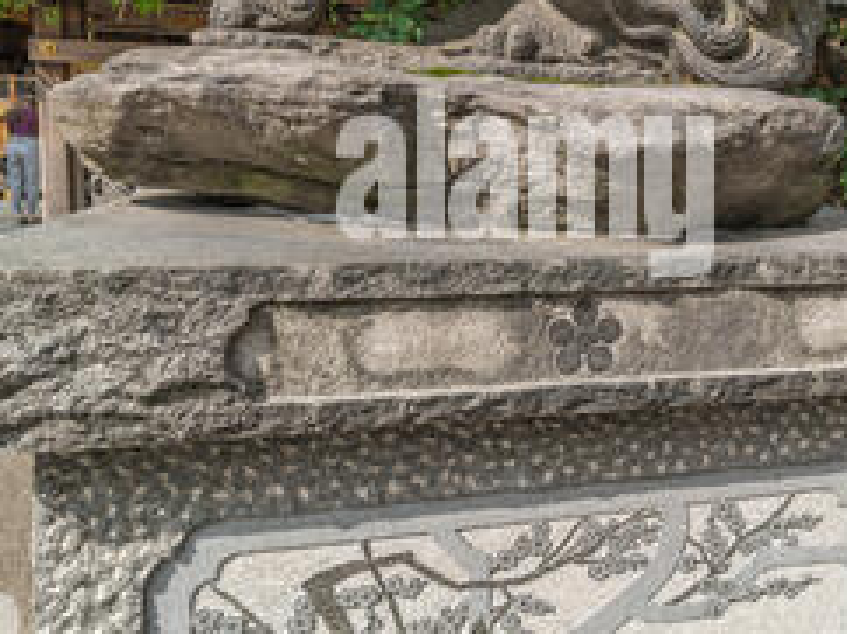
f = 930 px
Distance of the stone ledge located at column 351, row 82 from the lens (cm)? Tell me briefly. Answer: The depth is 112.2 cm.
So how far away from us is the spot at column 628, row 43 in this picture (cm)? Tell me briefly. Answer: It's roughly 146.9 cm from the lens.
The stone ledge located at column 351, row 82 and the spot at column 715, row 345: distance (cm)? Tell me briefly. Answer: Around 54.1 cm.
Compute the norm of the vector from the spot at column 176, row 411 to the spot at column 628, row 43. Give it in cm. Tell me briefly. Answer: Close to 87.2 cm.
